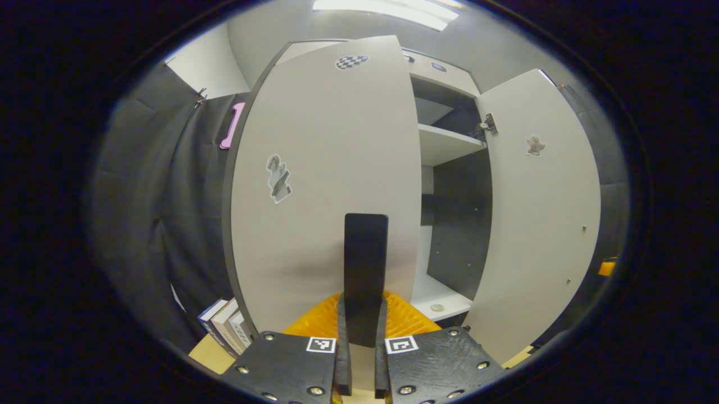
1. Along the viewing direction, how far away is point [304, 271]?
That's 18.0 cm.
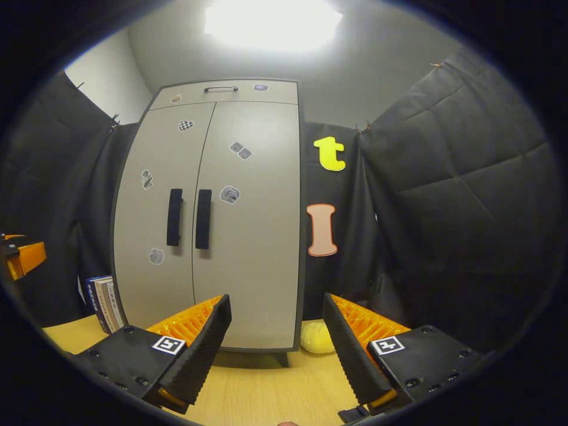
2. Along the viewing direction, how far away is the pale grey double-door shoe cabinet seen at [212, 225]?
That's 42.0 cm.
